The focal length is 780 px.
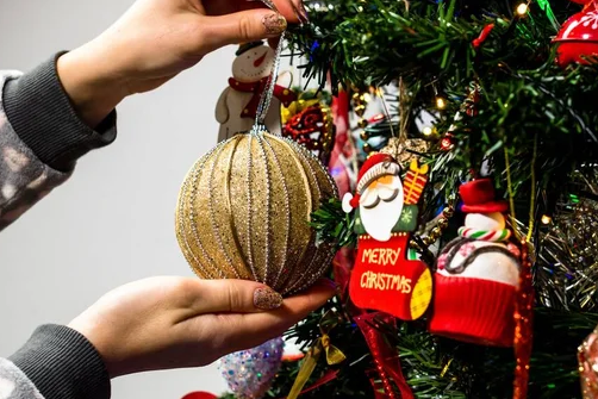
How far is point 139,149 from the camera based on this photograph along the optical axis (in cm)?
147

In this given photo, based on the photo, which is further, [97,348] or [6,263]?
[6,263]

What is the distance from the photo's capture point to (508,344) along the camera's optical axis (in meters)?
0.49

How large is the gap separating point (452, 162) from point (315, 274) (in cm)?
18

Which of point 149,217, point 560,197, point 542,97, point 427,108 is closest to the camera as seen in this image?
point 542,97

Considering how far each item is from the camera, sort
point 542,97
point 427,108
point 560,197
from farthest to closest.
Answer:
point 427,108 > point 560,197 > point 542,97

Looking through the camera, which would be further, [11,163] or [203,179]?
[11,163]

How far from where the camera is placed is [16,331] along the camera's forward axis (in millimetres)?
1557

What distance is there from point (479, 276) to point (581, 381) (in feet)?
0.27

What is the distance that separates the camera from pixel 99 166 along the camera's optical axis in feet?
4.94

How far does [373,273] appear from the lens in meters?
0.54

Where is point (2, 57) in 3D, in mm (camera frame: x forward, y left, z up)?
(1537, 582, 279)

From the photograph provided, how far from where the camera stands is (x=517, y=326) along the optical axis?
460mm

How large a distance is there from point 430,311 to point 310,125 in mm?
337

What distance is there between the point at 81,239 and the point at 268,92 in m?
0.92

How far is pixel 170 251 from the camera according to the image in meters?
1.46

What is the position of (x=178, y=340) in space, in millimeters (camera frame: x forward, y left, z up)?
(648, 100, -116)

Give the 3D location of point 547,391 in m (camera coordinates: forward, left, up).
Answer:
(0.54, -0.17, -0.13)

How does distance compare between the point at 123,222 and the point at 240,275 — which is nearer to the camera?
the point at 240,275

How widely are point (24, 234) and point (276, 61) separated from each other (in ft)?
3.35

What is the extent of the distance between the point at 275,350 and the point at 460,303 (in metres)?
0.35

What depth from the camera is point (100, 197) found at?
1.49 meters

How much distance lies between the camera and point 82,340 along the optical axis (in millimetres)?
637
